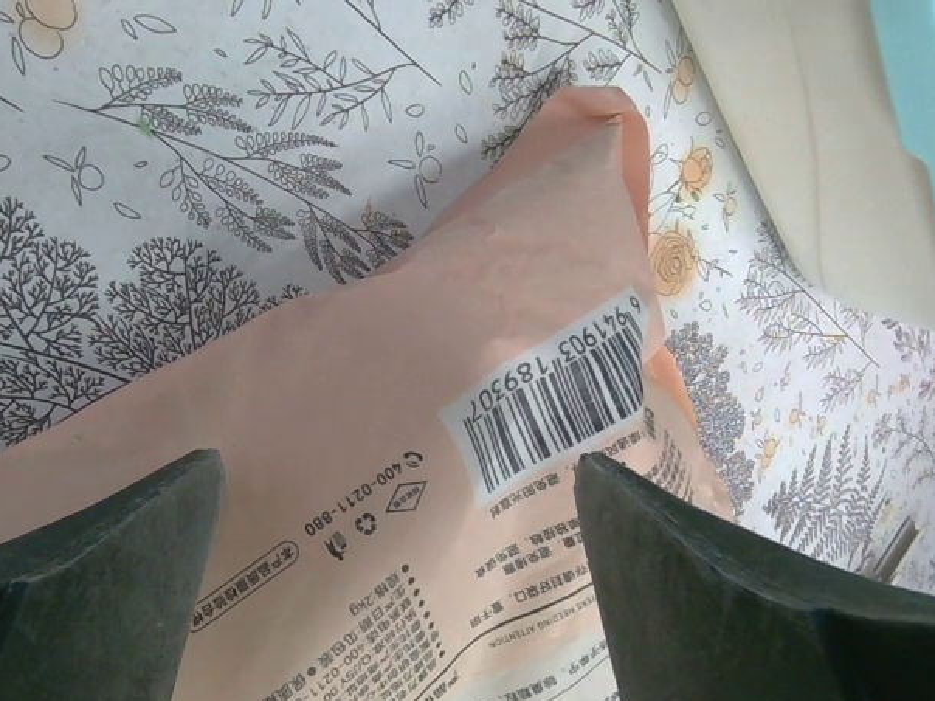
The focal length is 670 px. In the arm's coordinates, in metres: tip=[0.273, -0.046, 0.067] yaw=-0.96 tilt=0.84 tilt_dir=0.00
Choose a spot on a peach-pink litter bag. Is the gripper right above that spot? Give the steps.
Peach-pink litter bag: pixel (403, 404)
Going straight down, the gripper lands at: (382, 453)
Gap right in the image ≈ 0.007 m
Gap up in the image ≈ 0.011 m
Image right, in the arm's axes = (cos(yaw), sin(yaw)) = (cos(-0.96), sin(-0.96)) = (0.574, -0.819)
Image up, in the arm's axes = (-sin(yaw), cos(yaw)) = (0.819, 0.574)
Move = gap right * image right + gap up * image up = 0.007 * (0.574, -0.819) + 0.011 * (0.819, 0.574) = (0.013, 0.001) m
New position = tip + move = (0.273, -0.046) + (0.013, 0.001) = (0.286, -0.045) m
Length of the move = sqrt(0.013^2 + 0.001^2) = 0.013 m
Lined up (within 0.02 m)? 0.013 < 0.02, so yes
